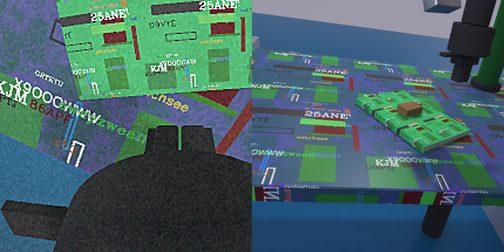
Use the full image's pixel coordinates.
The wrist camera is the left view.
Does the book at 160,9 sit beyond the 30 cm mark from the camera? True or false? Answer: false
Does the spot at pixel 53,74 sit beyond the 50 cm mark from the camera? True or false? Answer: false
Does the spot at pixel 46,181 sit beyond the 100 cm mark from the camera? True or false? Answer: true
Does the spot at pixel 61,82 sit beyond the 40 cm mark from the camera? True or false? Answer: false
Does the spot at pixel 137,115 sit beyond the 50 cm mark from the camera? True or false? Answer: false
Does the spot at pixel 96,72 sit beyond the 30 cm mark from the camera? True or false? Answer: false
